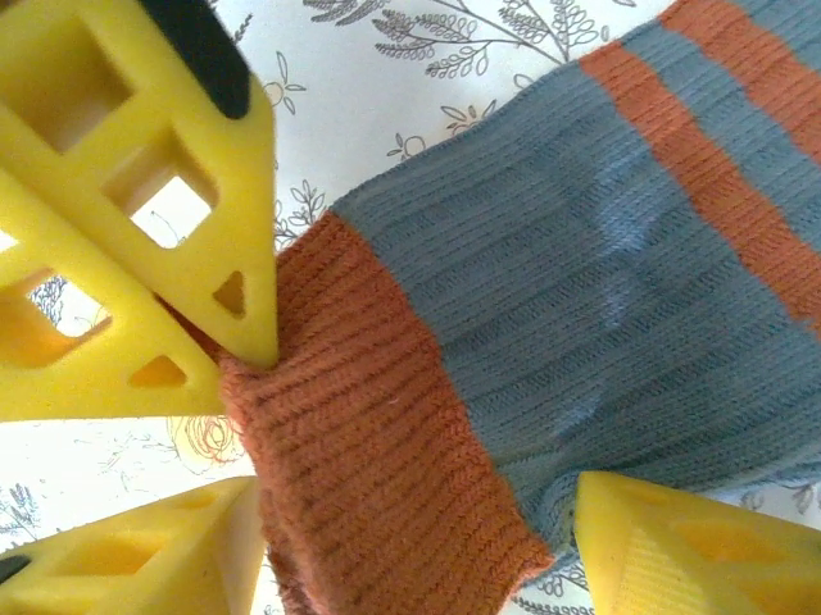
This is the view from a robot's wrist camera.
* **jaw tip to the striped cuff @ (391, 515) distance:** 0.8 inches.
